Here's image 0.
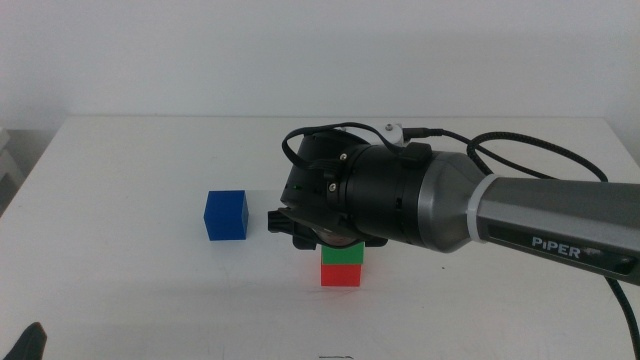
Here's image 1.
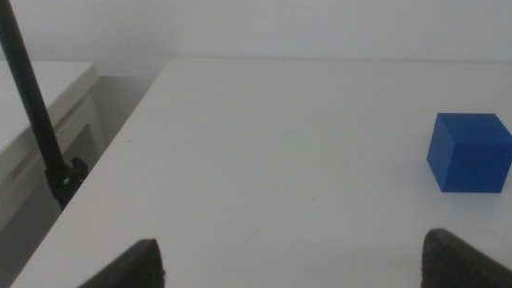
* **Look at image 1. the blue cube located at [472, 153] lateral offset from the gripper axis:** right 14.5 centimeters
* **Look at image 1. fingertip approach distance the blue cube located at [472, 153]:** 21.2 centimeters
